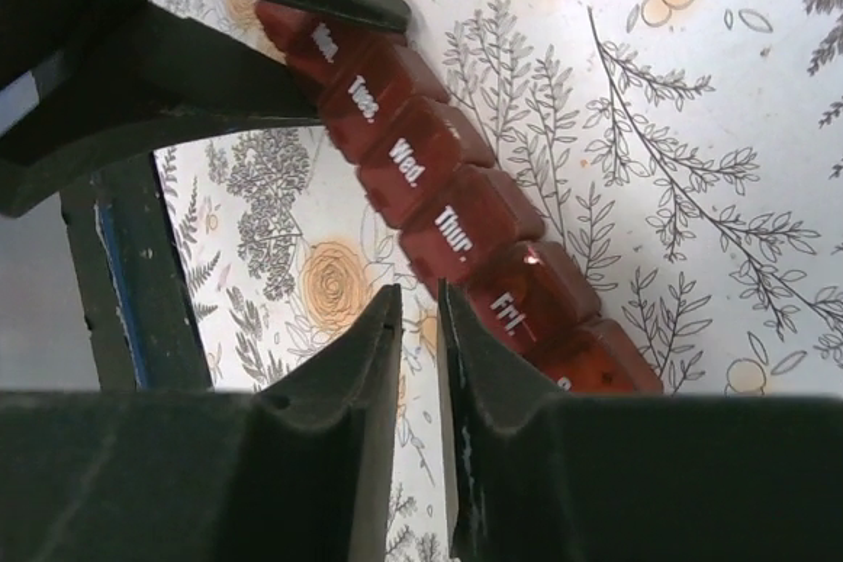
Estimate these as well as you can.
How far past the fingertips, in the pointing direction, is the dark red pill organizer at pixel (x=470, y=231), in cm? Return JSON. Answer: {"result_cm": 2.6}
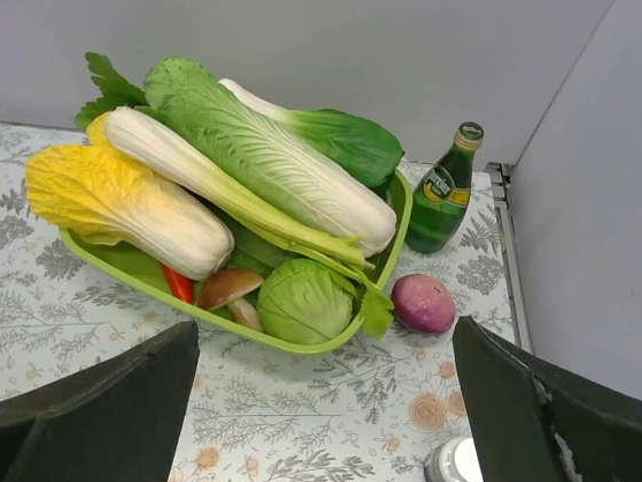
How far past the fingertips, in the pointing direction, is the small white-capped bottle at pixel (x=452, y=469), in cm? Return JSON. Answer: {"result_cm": 4.0}
